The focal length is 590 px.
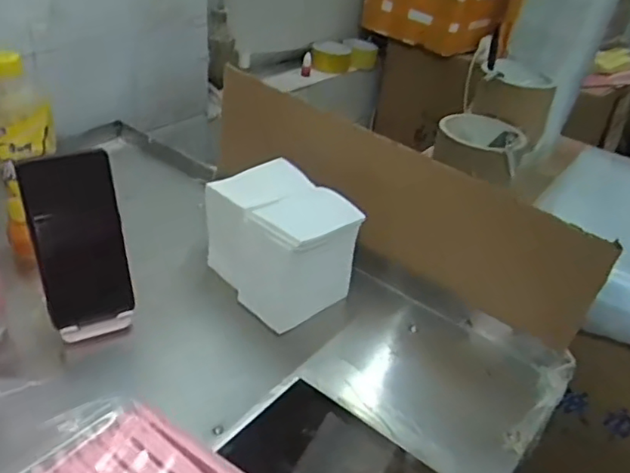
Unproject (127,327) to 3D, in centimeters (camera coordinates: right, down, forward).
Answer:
(-18.6, 9.0, 58.5)

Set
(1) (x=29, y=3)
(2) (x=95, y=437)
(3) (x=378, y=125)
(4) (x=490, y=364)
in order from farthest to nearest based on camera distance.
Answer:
(3) (x=378, y=125) > (1) (x=29, y=3) > (4) (x=490, y=364) > (2) (x=95, y=437)

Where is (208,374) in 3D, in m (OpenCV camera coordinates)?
(-0.099, 0.128, 0.548)

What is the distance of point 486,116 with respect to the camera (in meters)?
0.720

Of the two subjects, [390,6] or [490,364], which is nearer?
[490,364]

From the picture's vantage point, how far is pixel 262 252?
564mm

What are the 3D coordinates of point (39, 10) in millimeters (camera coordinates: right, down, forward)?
(-341, -280, 732)

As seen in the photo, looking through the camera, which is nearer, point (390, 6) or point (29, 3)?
point (29, 3)

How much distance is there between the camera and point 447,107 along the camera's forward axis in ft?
4.740

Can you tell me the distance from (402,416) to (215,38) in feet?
2.756

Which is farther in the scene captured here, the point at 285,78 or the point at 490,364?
the point at 285,78

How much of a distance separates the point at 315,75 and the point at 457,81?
1.085 feet

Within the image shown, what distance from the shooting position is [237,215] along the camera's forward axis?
584 millimetres

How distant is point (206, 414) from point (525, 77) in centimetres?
54.4

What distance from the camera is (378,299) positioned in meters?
0.666

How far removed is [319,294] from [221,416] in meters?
0.153

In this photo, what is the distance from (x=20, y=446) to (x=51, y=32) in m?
0.551

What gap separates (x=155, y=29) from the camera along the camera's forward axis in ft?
2.888

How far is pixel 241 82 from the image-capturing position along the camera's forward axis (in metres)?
0.707

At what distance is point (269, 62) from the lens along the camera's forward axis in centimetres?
127.3

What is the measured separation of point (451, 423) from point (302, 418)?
0.183m

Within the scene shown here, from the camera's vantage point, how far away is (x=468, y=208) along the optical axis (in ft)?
1.960

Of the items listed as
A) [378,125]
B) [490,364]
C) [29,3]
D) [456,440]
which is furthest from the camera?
[378,125]
